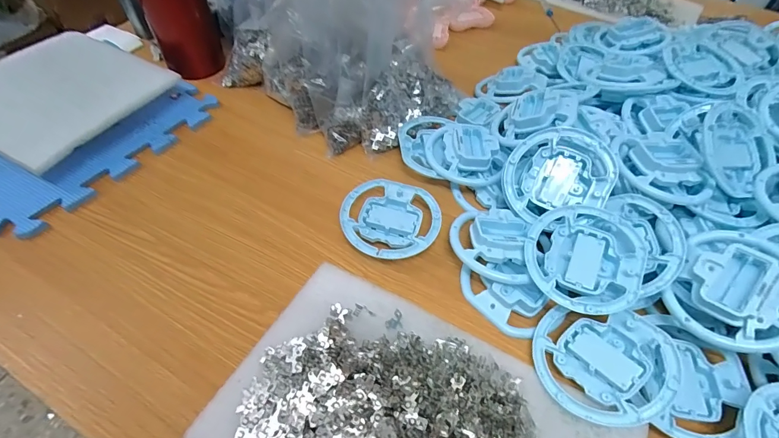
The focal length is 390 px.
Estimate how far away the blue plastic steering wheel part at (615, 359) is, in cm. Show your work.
Edges: (533, 365), (680, 365)
Real size: about 12.3 cm
Size in the image = 680 - 533 = 147 px
Depth = focal length * real size / size in the image = 390 * 12.3 / 147 = 32.6 cm
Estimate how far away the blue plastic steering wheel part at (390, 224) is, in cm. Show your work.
Edges: (338, 218), (441, 218)
Real size: about 11.2 cm
Size in the image = 441 - 338 = 103 px
Depth = focal length * real size / size in the image = 390 * 11.2 / 103 = 42.4 cm
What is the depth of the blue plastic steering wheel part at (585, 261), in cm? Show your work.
Edges: (524, 256), (648, 256)
Real size: about 11.8 cm
Size in the image = 648 - 524 = 124 px
Depth = focal length * real size / size in the image = 390 * 11.8 / 124 = 37.1 cm
